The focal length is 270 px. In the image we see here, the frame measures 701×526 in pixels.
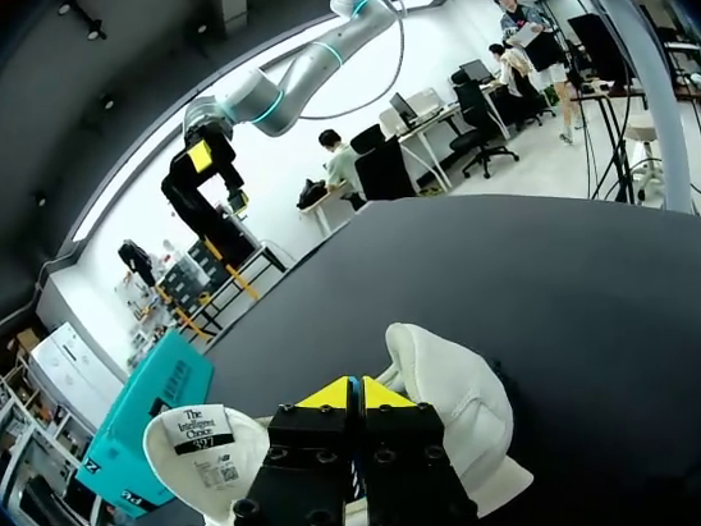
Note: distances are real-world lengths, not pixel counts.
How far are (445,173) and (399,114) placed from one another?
39.41 inches

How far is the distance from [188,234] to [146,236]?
61.4 centimetres

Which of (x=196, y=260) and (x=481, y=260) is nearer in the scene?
(x=481, y=260)

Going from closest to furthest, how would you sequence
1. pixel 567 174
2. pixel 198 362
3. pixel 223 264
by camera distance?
pixel 198 362, pixel 567 174, pixel 223 264

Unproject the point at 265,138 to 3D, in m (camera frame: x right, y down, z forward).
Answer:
(-0.978, -1.431, 2.769)

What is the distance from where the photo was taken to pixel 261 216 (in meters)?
2.896

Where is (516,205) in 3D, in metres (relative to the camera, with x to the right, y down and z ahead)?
(0.244, -0.088, 0.340)

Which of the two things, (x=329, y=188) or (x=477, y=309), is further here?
(x=329, y=188)

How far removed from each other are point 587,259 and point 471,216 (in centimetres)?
23.1

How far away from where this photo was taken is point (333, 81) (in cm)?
286.0

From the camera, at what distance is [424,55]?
302.5 centimetres

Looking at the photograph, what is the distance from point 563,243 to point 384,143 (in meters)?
1.860

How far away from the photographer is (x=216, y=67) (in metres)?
2.186

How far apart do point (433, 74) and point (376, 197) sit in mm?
2618

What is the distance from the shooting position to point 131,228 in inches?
99.14

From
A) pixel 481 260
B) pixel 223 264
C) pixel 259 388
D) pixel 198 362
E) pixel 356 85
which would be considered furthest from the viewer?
pixel 356 85

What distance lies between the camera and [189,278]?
8.119 ft

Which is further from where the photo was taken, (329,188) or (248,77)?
(329,188)

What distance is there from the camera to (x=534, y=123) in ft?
9.499

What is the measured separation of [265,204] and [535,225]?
2.932 m

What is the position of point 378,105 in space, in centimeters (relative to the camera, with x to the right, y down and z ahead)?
(33.9, -202.3, 303.7)

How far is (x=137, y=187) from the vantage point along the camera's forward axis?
8.100 ft

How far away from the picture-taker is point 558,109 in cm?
275.3
